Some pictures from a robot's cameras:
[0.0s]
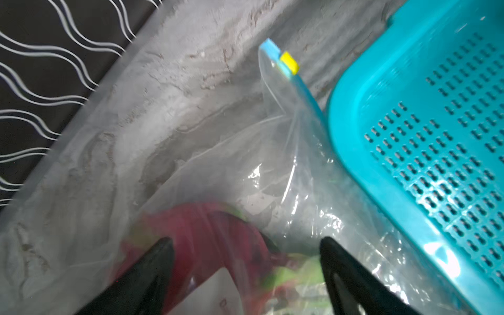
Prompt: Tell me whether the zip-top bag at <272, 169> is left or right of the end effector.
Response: Right

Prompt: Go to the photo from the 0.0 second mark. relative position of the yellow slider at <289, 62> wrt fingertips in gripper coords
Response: Right: 2.5 centimetres / up: 8.4 centimetres / forward: 5.9 centimetres

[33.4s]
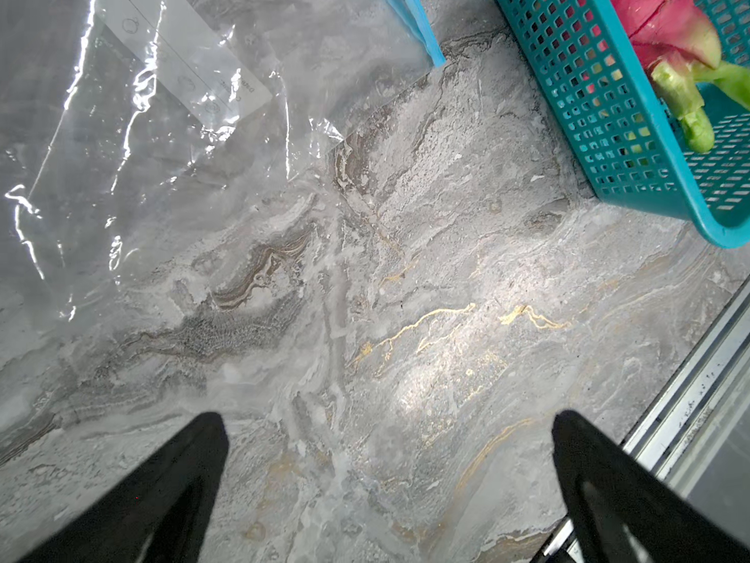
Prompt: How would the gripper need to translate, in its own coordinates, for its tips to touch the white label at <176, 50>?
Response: Left: 15.5 centimetres / up: 9.0 centimetres / forward: 21.3 centimetres

